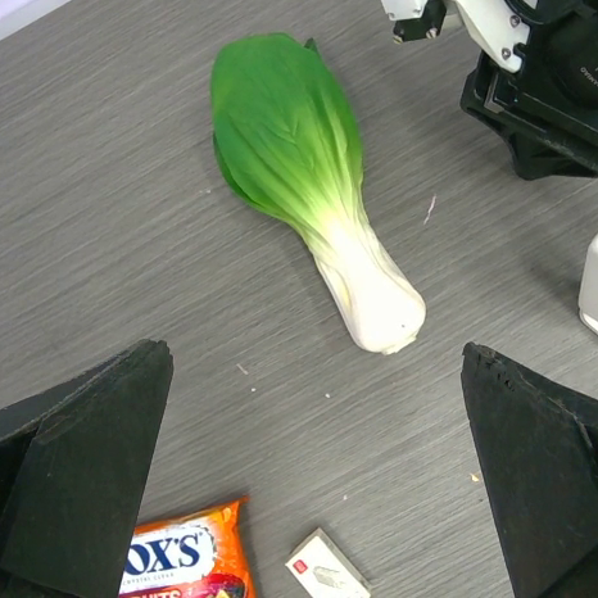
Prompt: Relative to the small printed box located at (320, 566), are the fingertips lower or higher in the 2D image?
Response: higher

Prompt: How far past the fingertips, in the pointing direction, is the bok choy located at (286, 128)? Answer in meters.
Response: about 0.216 m

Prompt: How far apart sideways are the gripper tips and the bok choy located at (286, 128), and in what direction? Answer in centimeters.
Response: left 2.1 cm

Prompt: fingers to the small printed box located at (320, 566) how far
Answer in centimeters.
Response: about 24.9 cm

